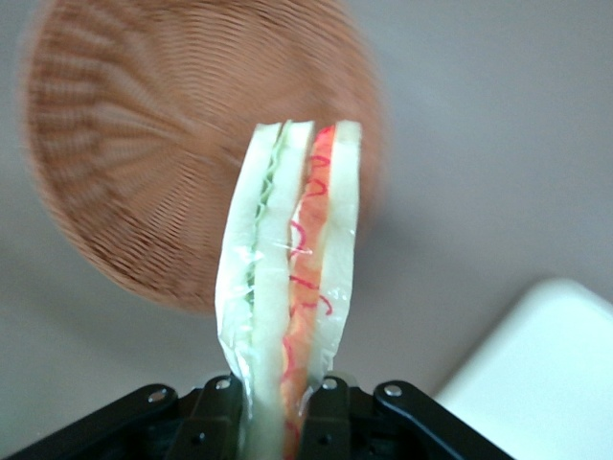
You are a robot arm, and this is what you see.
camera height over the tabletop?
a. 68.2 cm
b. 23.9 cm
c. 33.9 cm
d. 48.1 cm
c. 33.9 cm
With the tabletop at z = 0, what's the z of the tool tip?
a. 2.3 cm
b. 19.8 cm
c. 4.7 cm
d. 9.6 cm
b. 19.8 cm
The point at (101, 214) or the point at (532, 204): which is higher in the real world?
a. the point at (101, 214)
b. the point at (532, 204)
a. the point at (101, 214)
